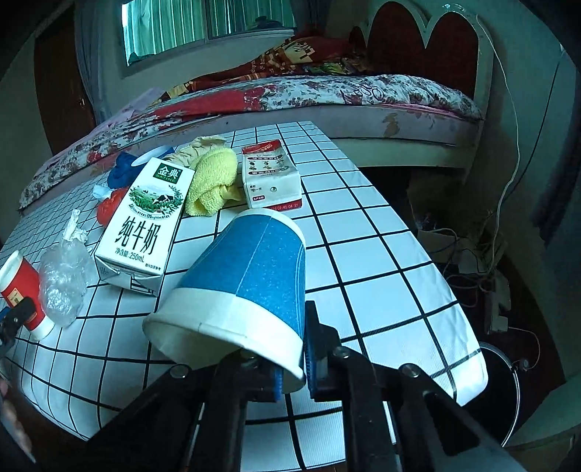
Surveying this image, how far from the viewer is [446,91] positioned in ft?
1.652

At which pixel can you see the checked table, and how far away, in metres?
[392, 292], 0.135 metres

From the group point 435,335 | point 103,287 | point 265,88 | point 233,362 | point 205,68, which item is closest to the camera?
point 233,362

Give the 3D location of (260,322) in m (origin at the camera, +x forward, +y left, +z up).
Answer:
(0.076, 0.011, -0.031)

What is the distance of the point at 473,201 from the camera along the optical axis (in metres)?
0.725

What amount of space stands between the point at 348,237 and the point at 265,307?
0.370ft

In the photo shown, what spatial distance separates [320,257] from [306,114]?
18.47 inches

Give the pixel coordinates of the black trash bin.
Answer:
(499, 395)

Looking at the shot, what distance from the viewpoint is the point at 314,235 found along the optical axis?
7.16 inches

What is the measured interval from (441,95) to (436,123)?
10.8 centimetres

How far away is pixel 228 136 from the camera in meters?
0.427

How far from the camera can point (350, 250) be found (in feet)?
0.543

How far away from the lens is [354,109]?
51.0 cm

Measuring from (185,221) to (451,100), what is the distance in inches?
32.49

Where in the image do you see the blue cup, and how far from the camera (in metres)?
(245, 288), 0.086 metres

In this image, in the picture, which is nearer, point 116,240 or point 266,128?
point 116,240

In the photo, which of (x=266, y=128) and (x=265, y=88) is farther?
(x=265, y=88)

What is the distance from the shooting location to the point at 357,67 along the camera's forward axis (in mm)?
980

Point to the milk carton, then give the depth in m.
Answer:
(145, 221), 0.144 m

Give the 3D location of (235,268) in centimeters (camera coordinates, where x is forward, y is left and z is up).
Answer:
(9.4, 2.4, -1.4)

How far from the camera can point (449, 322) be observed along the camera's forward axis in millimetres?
110
